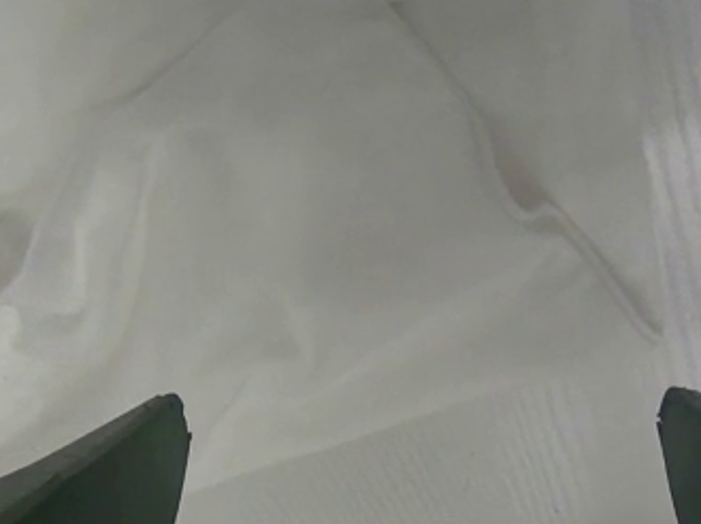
The direct distance between the surface at (165, 43) and the surface at (241, 420) works out to 11cm.
Weighing the surface at (165, 43) against the surface at (335, 495) for camera distance, the nearer is the surface at (165, 43).
Between the surface at (616, 90) and the surface at (399, 405), the one that comes first in depth is the surface at (616, 90).
The direct distance between the surface at (335, 495) and the surface at (682, 20) works out to 17cm.
Taking the surface at (682, 20) as the reference, the surface at (9, 156) is farther away by 4cm.
